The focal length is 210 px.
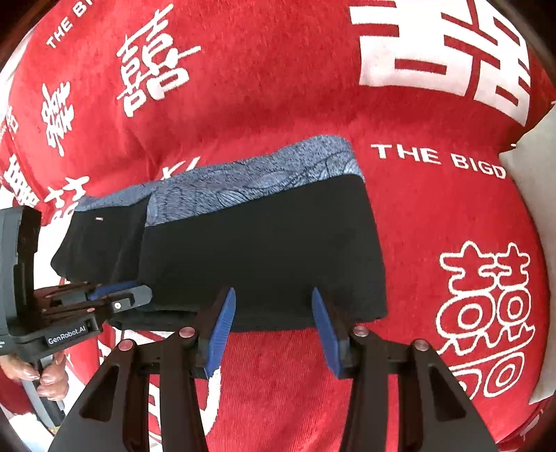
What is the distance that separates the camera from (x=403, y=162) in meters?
0.203

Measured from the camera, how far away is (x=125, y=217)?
28.1cm

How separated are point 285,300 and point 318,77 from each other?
0.762ft

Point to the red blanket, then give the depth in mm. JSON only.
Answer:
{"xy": [417, 209], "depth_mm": 177}

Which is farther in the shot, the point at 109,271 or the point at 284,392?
the point at 109,271

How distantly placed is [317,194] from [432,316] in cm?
14.3

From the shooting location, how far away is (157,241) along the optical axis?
0.193 m

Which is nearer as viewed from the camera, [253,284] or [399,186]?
[253,284]

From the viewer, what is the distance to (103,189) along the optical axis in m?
0.373

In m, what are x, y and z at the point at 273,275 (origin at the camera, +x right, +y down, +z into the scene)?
(0.000, 0.026, 0.140)

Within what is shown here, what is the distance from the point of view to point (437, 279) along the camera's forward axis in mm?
145

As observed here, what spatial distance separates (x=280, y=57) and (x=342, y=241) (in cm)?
20.4

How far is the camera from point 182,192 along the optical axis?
0.698 ft

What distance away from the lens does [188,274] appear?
0.168 metres

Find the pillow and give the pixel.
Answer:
[532,163]

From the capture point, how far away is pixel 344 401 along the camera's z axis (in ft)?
0.414

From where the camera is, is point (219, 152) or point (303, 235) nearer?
point (303, 235)

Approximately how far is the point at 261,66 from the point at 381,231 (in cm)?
21.6

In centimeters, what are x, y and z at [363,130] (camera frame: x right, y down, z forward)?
(11.6, -13.7, 23.3)
